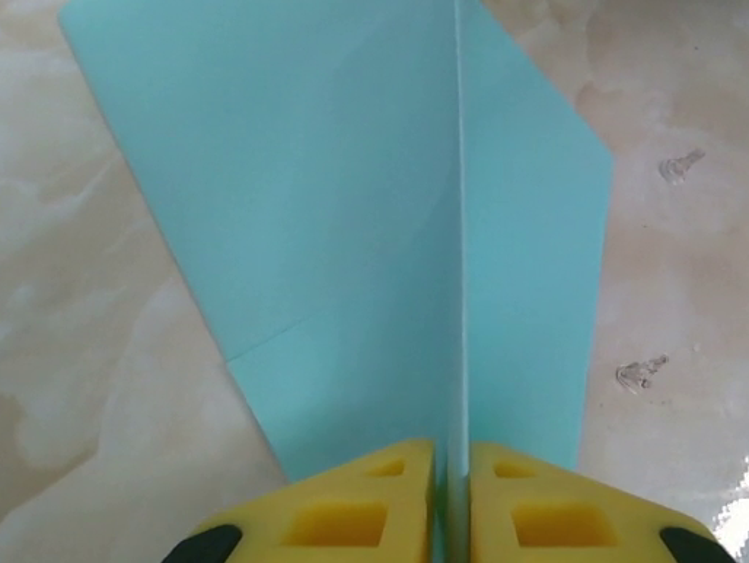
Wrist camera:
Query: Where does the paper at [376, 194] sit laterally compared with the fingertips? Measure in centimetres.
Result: left by 1.7 centimetres
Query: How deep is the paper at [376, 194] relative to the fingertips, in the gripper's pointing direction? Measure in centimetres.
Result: 5.0 centimetres
